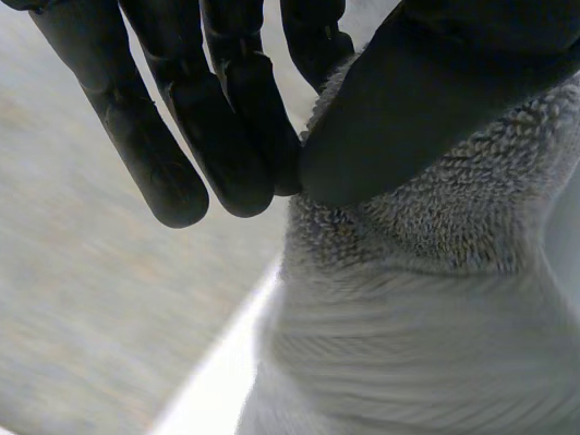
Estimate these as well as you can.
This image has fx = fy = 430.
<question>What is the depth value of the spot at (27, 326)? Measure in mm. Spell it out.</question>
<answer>Five hundred forty-six millimetres.</answer>
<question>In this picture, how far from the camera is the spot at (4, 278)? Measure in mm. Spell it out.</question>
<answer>Five hundred thirty-seven millimetres.</answer>
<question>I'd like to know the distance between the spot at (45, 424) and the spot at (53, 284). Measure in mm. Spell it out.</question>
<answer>One hundred eighty-five millimetres.</answer>
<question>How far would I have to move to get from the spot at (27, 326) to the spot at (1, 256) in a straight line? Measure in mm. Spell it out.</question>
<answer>Ninety-five millimetres.</answer>
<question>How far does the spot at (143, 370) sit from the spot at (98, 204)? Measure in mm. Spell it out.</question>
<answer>Two hundred thirty-eight millimetres.</answer>
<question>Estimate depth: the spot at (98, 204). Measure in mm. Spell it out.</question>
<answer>Five hundred seventy-one millimetres.</answer>
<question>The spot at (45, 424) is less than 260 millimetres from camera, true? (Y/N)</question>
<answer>N.</answer>
